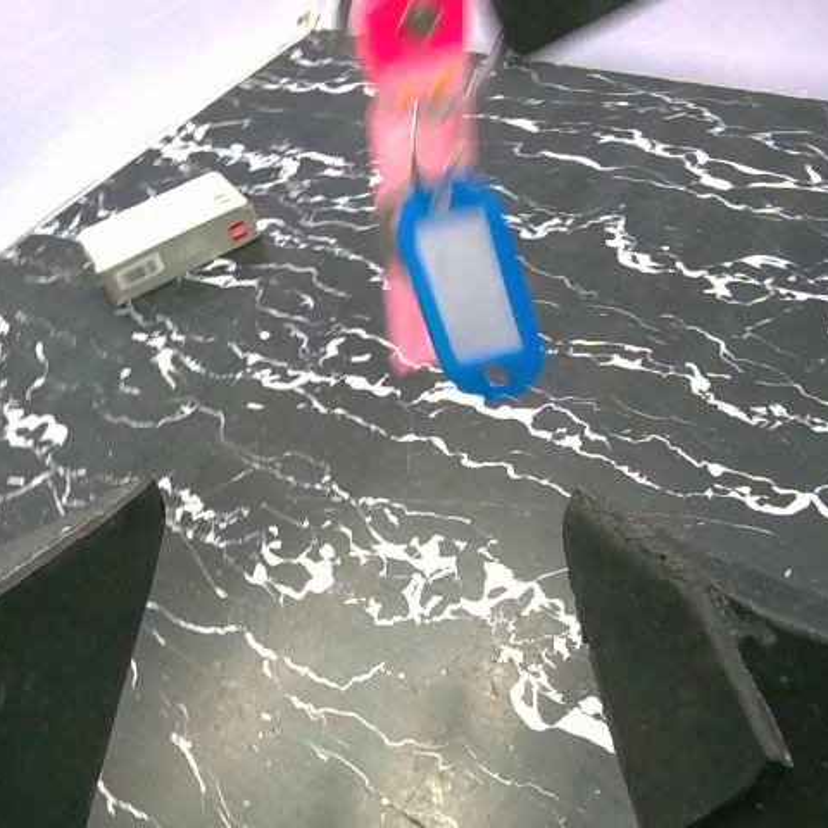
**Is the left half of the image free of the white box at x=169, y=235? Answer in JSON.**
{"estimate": "no"}

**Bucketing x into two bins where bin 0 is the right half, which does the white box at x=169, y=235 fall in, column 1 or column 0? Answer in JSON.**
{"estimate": "column 1"}

